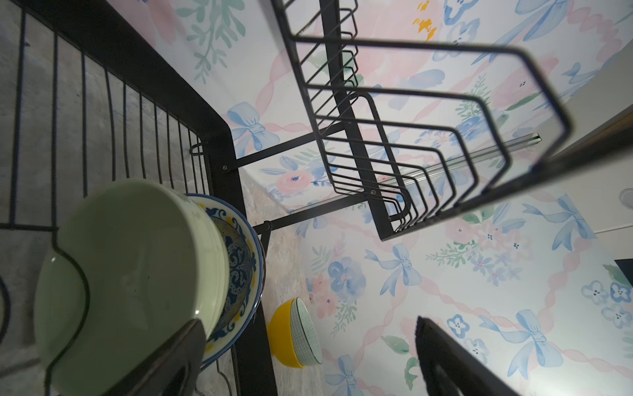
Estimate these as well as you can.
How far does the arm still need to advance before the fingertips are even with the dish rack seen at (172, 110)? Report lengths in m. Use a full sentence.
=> Along the tool axis, the dish rack seen at (172, 110) sits beyond the tool tip by 0.222 meters.
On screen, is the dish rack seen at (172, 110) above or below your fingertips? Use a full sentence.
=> In the shot, the dish rack seen at (172, 110) is above the fingertips.
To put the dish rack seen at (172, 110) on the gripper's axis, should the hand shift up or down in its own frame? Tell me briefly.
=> The gripper should go up.
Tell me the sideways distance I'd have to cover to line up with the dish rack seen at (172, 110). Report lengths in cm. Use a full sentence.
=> Centering the tool tip on the dish rack seen at (172, 110) calls for a sideways translation of 16.8 centimeters left.
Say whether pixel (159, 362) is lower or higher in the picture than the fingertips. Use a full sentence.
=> Pixel (159, 362) is lower in the picture.
